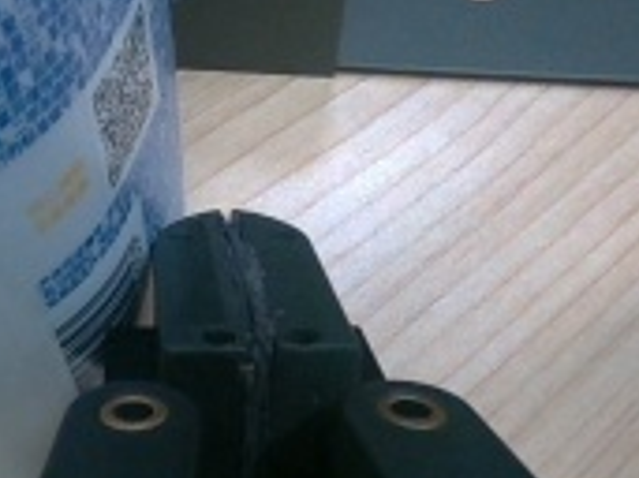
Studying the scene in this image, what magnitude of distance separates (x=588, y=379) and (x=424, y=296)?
28 mm

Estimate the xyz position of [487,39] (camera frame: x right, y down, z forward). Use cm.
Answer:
(3.4, -4.1, 18.0)

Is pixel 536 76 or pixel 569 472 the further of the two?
pixel 536 76

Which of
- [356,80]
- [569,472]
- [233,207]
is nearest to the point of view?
[569,472]

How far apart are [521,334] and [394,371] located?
0.073 feet

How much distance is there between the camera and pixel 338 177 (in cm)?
15.8

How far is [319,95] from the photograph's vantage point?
170 mm

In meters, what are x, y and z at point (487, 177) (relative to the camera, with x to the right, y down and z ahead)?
(0.030, -0.011, 0.161)

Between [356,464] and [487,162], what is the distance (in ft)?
0.329

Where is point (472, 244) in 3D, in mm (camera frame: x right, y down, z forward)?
(26, 1, 152)

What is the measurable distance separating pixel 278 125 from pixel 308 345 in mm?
90

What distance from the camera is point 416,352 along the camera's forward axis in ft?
0.454

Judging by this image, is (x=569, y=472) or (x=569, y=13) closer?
(x=569, y=472)

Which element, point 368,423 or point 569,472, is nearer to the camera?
point 368,423

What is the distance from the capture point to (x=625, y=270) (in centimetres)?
15.1

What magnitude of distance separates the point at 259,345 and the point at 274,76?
0.101 metres

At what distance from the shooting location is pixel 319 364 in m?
0.081

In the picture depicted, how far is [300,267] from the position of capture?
0.097m

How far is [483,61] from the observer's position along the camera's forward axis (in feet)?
0.577

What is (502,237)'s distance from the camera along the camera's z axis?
0.503 feet

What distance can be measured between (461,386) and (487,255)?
26 millimetres

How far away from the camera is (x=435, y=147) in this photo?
0.164m

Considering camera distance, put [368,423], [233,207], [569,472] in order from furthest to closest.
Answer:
[233,207] > [569,472] > [368,423]
